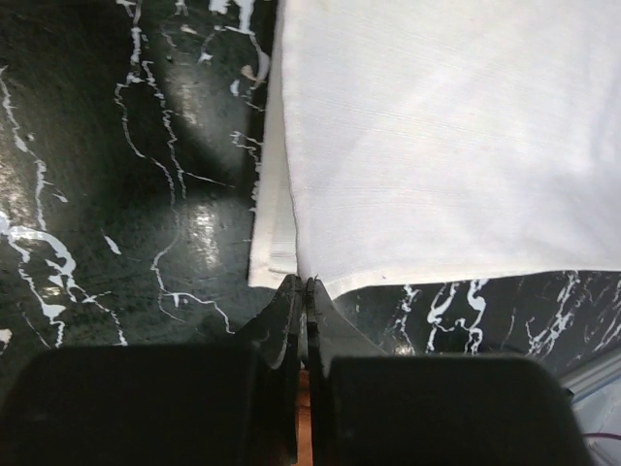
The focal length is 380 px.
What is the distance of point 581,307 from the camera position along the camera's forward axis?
41.3cm

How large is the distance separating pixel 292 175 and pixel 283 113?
29 millimetres

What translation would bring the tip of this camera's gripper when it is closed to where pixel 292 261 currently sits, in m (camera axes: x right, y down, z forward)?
(-0.009, -0.006, 0.060)

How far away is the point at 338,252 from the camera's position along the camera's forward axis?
21.4 cm

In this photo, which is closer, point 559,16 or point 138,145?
point 138,145

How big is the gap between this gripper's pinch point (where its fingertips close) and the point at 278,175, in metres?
0.061

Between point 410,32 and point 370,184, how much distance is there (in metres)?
0.075

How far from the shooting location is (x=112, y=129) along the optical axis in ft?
0.471

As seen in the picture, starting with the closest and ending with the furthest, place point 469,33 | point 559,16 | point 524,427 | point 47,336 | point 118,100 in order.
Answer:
1. point 524,427
2. point 118,100
3. point 47,336
4. point 469,33
5. point 559,16

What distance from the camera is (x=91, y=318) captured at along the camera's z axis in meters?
0.174

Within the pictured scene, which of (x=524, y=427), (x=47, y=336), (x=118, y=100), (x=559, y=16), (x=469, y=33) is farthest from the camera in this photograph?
(x=559, y=16)

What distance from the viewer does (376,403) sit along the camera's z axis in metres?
0.032

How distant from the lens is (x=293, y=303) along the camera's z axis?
111 millimetres

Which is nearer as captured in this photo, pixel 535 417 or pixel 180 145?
pixel 535 417

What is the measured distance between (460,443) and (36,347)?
19.7cm

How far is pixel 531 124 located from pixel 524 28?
6.0 centimetres

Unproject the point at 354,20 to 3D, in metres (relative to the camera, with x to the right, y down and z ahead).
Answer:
(0.019, -0.094, 0.163)

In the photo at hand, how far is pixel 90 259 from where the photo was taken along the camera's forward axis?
0.162m

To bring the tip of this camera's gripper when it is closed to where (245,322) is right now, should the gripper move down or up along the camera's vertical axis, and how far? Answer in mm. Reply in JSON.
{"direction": "down", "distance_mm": 30}

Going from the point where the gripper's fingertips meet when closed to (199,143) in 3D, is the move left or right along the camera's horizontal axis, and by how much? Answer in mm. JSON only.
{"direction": "left", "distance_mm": 46}

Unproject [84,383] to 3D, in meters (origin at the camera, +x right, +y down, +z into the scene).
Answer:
(-0.020, 0.013, 0.032)

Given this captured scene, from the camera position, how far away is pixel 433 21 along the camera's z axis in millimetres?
180

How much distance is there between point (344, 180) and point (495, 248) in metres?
0.149

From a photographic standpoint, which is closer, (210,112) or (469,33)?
(210,112)

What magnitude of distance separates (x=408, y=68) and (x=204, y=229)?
0.127 meters

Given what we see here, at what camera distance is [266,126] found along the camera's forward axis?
0.556 feet

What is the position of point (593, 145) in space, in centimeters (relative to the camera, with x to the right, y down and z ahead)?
(21.1, -6.9, 28.1)
